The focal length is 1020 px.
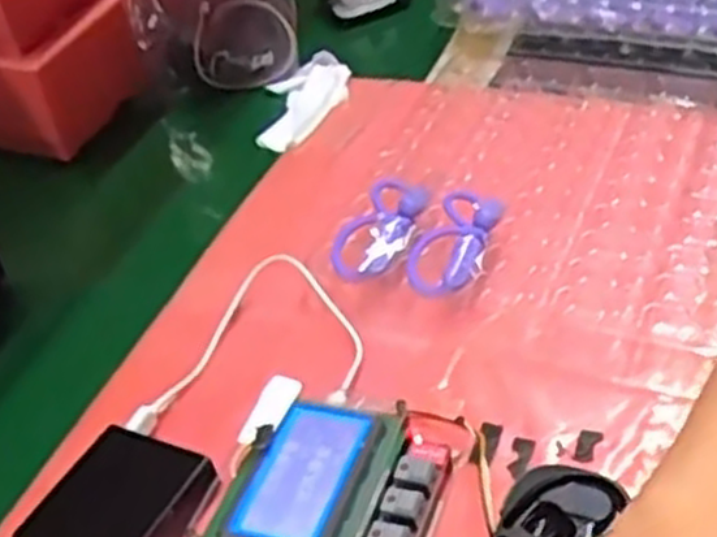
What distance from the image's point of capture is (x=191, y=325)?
0.609 meters

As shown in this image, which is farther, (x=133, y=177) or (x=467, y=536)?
(x=133, y=177)

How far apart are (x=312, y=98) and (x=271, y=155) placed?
58mm

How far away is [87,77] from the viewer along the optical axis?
750mm

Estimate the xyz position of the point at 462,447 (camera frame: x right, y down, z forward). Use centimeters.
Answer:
(5.3, 9.0, 51.4)

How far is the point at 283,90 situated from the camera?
81.2cm

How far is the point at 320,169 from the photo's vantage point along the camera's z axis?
0.702 metres

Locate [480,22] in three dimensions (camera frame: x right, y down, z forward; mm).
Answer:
(97, -195, 798)

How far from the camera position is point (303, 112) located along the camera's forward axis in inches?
30.43

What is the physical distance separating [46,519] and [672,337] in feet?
1.072

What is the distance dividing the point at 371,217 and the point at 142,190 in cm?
24.7

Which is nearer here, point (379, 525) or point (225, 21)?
point (379, 525)

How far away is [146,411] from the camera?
1.812 feet

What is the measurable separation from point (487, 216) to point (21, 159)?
1.170ft

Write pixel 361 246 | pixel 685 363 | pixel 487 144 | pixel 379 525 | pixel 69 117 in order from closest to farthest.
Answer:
pixel 379 525, pixel 685 363, pixel 361 246, pixel 487 144, pixel 69 117

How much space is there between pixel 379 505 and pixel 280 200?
0.261 metres

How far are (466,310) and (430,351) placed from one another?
0.104 feet

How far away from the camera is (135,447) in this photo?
20.79 inches

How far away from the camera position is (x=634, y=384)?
52.7 centimetres

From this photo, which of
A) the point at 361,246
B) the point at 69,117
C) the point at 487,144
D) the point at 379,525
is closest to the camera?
the point at 379,525

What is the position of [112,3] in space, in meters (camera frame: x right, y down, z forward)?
(-0.182, -0.197, 0.775)

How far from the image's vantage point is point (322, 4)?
2.950 ft
